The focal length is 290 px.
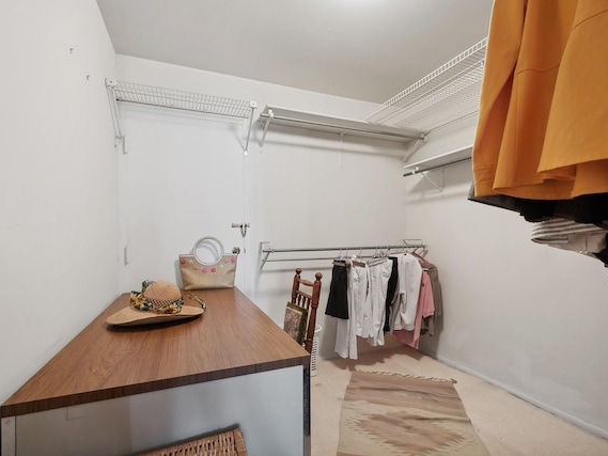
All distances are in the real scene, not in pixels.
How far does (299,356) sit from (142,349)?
55cm

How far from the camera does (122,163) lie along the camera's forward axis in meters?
2.09

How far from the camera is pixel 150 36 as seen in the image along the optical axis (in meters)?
1.95

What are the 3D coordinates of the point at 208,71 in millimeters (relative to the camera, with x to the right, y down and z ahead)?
(-771, -1272, 2371)

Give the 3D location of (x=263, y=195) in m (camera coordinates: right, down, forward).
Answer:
(-0.35, -0.28, 2.53)

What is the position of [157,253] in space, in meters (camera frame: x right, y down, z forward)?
(-1.09, 0.19, 2.17)

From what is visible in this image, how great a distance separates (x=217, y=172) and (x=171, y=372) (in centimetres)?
178

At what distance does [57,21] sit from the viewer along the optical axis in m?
1.05

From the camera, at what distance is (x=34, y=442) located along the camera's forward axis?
70cm

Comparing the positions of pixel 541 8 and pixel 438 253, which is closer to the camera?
pixel 541 8

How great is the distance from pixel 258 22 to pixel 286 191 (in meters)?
1.25

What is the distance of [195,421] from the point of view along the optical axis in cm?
86

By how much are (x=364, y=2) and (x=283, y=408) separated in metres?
2.01

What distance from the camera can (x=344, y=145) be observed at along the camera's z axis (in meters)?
2.87

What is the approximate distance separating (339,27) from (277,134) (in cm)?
98

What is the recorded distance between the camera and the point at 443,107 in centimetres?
245

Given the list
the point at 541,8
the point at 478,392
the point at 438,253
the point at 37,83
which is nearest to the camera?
the point at 541,8

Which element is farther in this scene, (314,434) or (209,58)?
(209,58)

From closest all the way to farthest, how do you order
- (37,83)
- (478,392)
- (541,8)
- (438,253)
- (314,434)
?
(541,8)
(37,83)
(314,434)
(478,392)
(438,253)

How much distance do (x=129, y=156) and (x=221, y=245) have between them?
92 cm

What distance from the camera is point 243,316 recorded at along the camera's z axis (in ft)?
4.72

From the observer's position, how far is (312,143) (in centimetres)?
274

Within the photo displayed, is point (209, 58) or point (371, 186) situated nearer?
point (209, 58)
